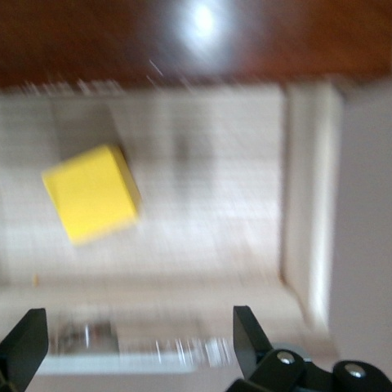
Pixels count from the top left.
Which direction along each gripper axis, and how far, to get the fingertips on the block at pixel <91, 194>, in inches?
1.5 inches left / 2.1 inches up / 2.9 inches forward
